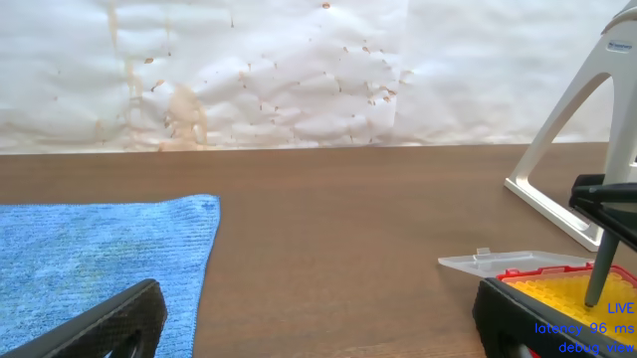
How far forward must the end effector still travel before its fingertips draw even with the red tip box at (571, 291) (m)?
roughly 0.136 m

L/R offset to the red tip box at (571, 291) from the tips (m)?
0.205 m right

